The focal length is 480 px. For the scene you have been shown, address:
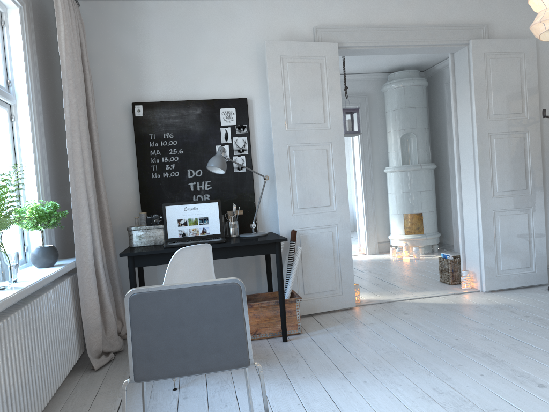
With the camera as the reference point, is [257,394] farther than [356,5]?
No

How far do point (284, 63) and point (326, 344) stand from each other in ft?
7.53

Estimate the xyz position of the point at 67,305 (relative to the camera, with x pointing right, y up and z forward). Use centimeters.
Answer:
(-127, -56, 292)

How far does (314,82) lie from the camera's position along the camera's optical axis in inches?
160

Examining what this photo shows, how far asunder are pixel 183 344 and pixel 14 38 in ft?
7.70

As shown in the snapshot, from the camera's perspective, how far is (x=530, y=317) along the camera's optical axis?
360 centimetres

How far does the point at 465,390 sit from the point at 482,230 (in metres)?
2.31

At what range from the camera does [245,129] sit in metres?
4.04

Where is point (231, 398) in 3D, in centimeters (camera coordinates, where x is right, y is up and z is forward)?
(-23, -99, 257)

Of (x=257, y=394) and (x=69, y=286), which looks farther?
(x=69, y=286)

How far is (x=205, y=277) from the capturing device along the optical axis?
9.46 ft

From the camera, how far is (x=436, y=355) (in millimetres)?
2963

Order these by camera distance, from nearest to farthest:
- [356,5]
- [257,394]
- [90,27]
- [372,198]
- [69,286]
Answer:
1. [257,394]
2. [69,286]
3. [90,27]
4. [356,5]
5. [372,198]

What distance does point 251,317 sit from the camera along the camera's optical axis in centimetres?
355

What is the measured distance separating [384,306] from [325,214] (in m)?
1.00

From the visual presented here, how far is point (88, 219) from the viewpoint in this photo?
315 cm

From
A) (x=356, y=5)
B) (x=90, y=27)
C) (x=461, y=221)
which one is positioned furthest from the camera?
(x=461, y=221)

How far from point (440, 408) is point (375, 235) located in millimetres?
5302

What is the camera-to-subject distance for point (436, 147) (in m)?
7.49

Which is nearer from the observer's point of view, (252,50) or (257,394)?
(257,394)

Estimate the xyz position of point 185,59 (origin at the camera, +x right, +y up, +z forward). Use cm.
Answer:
(-74, 130, 399)

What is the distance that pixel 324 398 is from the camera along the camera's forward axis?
248 centimetres

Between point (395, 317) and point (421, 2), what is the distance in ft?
9.30
